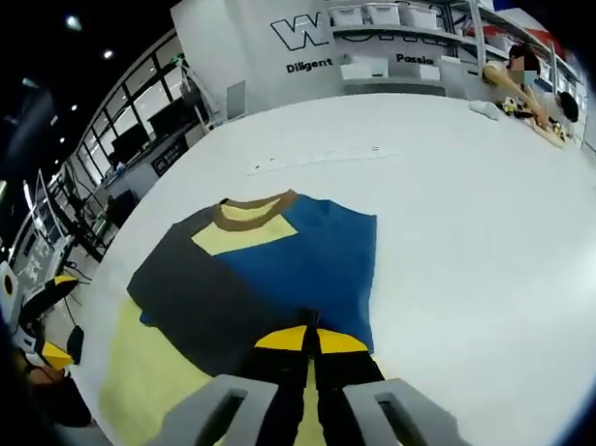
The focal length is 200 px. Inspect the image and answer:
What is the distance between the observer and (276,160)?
0.316m

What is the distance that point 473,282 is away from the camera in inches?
3.98

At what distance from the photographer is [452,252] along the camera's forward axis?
12.4cm

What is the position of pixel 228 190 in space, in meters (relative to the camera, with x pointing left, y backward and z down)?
(0.106, -0.296, -0.051)

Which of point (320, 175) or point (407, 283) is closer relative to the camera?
point (407, 283)

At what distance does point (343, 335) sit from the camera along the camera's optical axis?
88 millimetres

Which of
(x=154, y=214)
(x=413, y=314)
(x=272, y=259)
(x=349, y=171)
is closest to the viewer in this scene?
(x=413, y=314)

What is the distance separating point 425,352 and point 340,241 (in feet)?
0.333

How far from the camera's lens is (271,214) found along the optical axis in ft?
0.669

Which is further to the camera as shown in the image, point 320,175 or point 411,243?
point 320,175

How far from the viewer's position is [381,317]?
11.2 centimetres

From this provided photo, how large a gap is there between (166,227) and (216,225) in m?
0.137

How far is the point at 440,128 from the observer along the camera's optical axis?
0.880ft

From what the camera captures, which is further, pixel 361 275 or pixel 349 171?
pixel 349 171

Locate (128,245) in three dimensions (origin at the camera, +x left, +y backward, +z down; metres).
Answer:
(0.342, -0.305, 0.039)

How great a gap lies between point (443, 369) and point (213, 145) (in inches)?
26.28

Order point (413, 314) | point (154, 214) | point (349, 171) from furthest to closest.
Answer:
1. point (154, 214)
2. point (349, 171)
3. point (413, 314)

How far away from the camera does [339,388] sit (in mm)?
53

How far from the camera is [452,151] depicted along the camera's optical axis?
21.3 centimetres

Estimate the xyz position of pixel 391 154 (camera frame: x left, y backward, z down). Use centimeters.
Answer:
(-12.2, -24.1, -9.2)

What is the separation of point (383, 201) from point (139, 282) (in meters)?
0.316

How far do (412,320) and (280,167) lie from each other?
10.05 inches

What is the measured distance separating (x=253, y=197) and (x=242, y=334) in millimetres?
171
